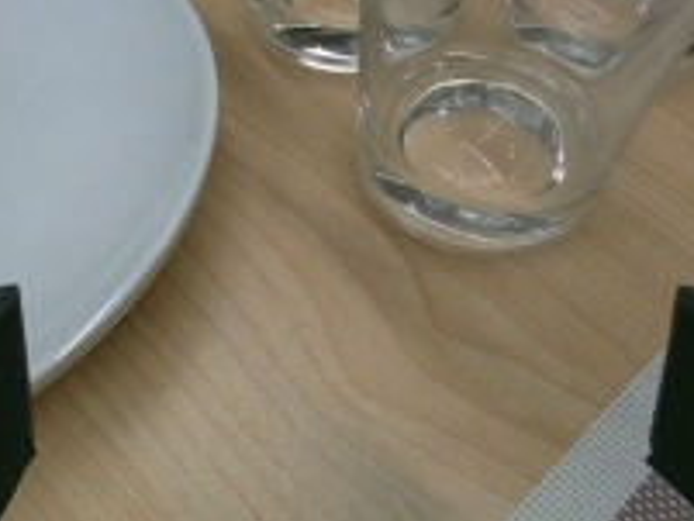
How far does point <5, 305> lie from the point of view of this shot? 84 millimetres
Camera distance of point <160, 426>? 158 millimetres
Say the depth of point <53, 343>. 140 millimetres
Does the gap between the lens and point <340, 115> exceed 100 millimetres? yes
quick q: point <122, 519> under 300 millimetres from the cam? yes
